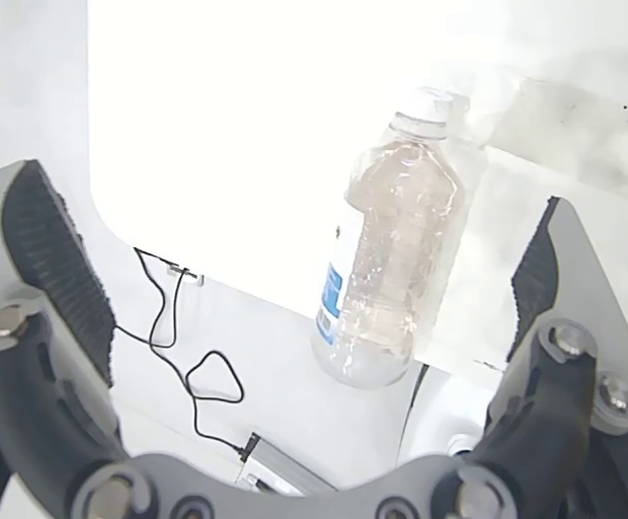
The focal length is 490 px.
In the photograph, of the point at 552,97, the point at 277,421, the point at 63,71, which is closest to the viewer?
the point at 552,97

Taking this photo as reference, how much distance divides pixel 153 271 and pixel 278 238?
980mm

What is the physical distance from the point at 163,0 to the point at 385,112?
0.18 meters

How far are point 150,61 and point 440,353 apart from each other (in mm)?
296

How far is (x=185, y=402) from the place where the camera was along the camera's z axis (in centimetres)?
141.5

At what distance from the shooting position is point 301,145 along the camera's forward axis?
1.056 feet

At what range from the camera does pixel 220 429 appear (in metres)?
1.41

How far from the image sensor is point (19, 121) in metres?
1.25

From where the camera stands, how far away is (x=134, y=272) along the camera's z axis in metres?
1.29

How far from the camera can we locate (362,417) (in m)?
1.22

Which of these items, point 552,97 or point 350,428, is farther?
point 350,428

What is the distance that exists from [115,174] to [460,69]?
0.29 m

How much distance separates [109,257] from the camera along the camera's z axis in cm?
130.5

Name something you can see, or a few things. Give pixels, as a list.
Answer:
- water bottle (394,260)

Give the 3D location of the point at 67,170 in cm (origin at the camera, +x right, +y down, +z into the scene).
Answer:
(-66.4, -23.3, 125.7)

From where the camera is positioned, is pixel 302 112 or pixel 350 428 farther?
pixel 350 428

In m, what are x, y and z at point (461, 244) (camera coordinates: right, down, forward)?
(0.093, -0.009, 0.311)

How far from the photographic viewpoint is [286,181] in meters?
0.34
